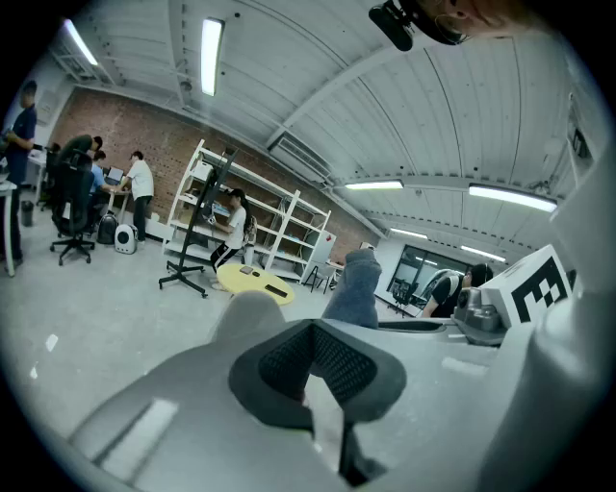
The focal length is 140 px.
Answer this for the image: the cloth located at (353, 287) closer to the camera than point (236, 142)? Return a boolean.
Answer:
true
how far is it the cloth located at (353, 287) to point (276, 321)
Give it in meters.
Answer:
Close to 0.706 m.
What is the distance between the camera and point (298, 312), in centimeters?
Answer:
Around 215.7 cm.
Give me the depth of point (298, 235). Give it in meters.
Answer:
3.691 m from the camera.
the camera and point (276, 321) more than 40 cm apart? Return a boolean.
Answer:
true
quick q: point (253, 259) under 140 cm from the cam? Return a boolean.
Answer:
false
